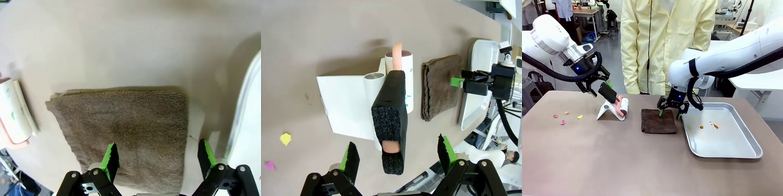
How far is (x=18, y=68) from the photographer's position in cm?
18.9

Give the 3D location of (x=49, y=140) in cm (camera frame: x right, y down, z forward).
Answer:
(-14.7, 7.1, 24.3)

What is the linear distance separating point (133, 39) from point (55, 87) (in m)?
0.117

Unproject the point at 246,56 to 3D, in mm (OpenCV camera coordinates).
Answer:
(92, -36, 86)

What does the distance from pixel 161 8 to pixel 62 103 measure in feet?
0.470

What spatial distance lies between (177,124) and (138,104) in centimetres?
4.0

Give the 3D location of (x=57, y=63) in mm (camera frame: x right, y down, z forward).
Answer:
(-81, -45, 154)

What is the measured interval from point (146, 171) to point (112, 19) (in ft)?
0.562

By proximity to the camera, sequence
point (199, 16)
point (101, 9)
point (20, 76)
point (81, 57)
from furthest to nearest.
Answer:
1. point (20, 76)
2. point (81, 57)
3. point (101, 9)
4. point (199, 16)

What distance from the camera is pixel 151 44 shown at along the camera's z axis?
0.111m

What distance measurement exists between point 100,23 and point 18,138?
21.6 cm

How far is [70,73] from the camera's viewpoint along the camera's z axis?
154 millimetres

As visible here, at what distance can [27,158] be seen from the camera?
14.63 inches

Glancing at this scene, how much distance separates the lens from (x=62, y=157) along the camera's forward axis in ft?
0.828

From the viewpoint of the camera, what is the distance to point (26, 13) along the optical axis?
13.7cm

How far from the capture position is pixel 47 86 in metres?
0.178

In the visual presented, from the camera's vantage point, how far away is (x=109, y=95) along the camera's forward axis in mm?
138

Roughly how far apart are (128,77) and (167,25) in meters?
0.056

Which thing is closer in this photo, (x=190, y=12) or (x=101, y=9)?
(x=190, y=12)

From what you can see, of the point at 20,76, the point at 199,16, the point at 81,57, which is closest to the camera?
the point at 199,16

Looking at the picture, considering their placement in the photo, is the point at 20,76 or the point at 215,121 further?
the point at 20,76

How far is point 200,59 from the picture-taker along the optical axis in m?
0.102

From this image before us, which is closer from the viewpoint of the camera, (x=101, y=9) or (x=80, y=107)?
(x=101, y=9)
